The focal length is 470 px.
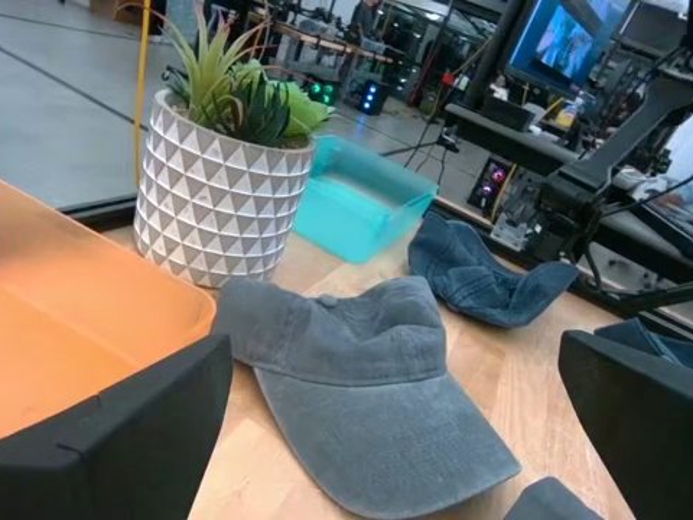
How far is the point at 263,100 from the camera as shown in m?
0.333

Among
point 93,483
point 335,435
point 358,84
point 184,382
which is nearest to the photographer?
point 93,483

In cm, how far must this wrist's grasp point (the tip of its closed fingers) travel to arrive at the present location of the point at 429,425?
18.2

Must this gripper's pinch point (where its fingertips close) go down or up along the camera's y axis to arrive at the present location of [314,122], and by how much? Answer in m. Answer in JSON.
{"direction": "up", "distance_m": 0.129}

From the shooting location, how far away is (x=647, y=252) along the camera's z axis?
3.206 feet

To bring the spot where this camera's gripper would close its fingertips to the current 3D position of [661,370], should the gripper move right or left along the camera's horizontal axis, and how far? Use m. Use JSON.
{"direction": "right", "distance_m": 0.044}

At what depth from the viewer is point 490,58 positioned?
107.9cm

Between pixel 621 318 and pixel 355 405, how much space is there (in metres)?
0.570

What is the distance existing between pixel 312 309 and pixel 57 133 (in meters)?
2.906

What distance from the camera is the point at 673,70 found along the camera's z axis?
0.720m

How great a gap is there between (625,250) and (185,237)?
971 millimetres

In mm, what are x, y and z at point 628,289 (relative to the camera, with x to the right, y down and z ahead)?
(448, 47, 736)

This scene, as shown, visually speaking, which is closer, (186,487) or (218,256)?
(186,487)

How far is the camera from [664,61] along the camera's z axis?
0.727m

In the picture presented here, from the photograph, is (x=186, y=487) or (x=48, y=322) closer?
(x=186, y=487)

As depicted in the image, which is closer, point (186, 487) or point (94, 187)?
point (186, 487)

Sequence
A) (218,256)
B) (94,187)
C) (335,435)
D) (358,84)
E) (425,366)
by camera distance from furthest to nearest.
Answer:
(358,84)
(94,187)
(218,256)
(425,366)
(335,435)

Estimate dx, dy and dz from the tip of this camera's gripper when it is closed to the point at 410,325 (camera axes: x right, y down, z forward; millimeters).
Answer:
(35, 27, 224)

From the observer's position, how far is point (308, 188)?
19.97 inches

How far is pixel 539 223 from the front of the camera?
2.401ft

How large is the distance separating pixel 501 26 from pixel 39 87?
10.685 ft

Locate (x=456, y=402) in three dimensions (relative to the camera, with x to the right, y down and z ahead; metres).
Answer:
(0.070, 0.091, 0.297)

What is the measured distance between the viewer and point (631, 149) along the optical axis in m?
0.703

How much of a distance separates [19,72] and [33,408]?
3.932m

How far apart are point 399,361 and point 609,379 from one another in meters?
0.214

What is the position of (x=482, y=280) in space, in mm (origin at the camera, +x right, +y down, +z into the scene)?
(156, 24, 536)

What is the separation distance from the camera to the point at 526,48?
1.085 m
